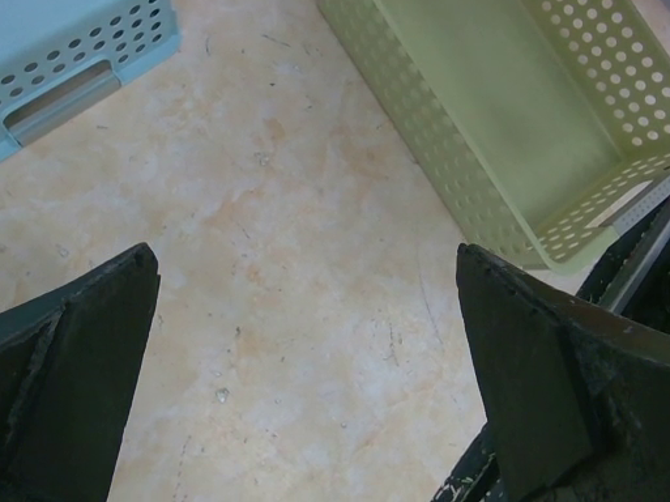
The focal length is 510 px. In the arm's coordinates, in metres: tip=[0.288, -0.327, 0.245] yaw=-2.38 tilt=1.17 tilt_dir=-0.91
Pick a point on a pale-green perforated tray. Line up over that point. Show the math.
Pale-green perforated tray: pixel (542, 110)
Where the gripper would land: (240, 307)
Gap right in the picture ≈ 0.271 m
Gap up in the picture ≈ 0.181 m
Picture right, in the arm's axes = (cos(yaw), sin(yaw)) = (cos(-2.38), sin(-2.38)) = (-0.724, -0.690)
Picture up, in the arm's axes = (-sin(yaw), cos(yaw)) = (0.690, -0.724)
Move = gap right × picture right + gap up × picture up = 0.271 × (-0.724, -0.690) + 0.181 × (0.690, -0.724) = (-0.071, -0.318) m
New position = tip + move = (0.288, -0.327) + (-0.071, -0.318) = (0.217, -0.645) m
Distance to move = √((-0.071)² + (-0.318)²) = 0.326 m
Lined up before moving (within 0.02 m)? 0.326 ≥ 0.02, so no
